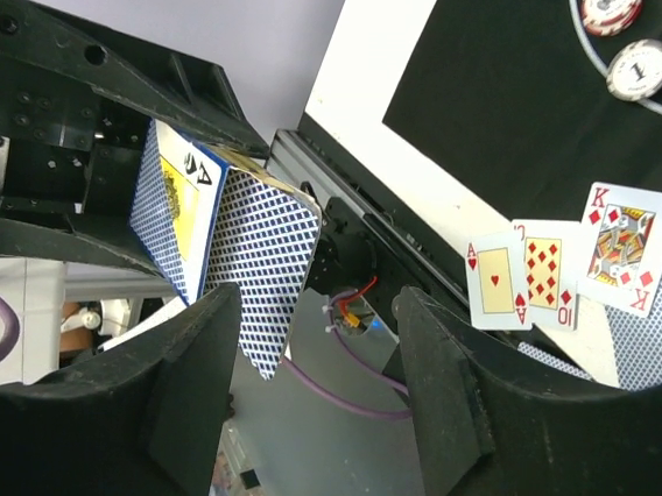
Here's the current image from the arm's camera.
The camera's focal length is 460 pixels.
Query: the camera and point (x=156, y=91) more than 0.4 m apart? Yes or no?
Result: No
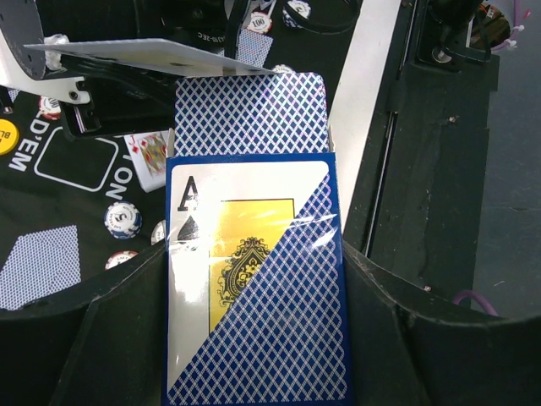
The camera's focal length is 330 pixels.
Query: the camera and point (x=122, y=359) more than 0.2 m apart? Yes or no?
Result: No
